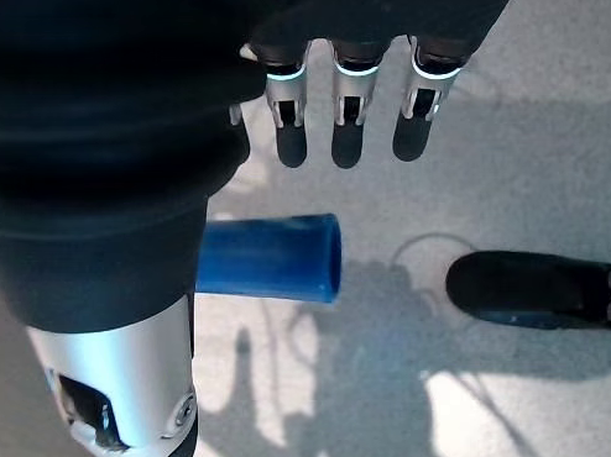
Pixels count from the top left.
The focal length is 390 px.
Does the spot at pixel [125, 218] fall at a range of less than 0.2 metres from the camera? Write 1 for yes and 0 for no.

1

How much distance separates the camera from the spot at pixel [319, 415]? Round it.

42 centimetres.

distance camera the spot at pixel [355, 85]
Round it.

16 centimetres.

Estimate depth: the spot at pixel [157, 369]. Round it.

11 centimetres.

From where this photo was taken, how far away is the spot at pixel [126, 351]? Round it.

10 centimetres.

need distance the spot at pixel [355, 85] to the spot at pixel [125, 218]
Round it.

12 centimetres.

